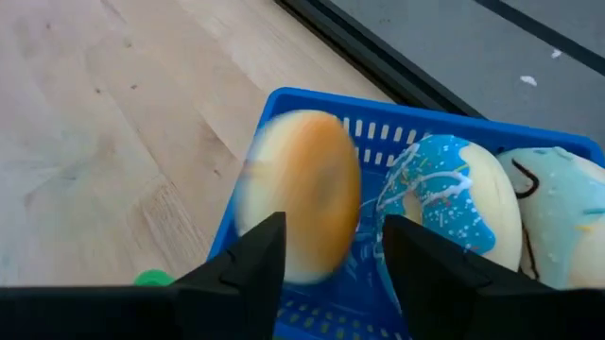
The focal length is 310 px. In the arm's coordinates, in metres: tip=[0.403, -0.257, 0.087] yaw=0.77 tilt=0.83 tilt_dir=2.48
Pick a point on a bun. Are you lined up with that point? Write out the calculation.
Bun: at (301, 194)
Where the gripper would land, going straight down: (337, 246)
Offset right in the image ≈ -0.013 m
Offset up in the image ≈ 0.015 m
Image right, in the arm's axes = (cos(yaw), sin(yaw)) = (cos(0.77), sin(0.77)) = (0.718, 0.696)
Image up, in the arm's axes = (-sin(yaw), cos(yaw)) = (-0.696, 0.718)
Move = offset right × image right + offset up × image up = -0.013 × (0.718, 0.696) + 0.015 × (-0.696, 0.718) = (-0.020, 0.002) m
New position = tip + move = (0.403, -0.257) + (-0.020, 0.002) = (0.383, -0.255) m
Length of the move = √((-0.020)² + 0.002²) = 0.02010 m
Lined up (within 0.02 m)? 0.02010 ≥ 0.02, so no
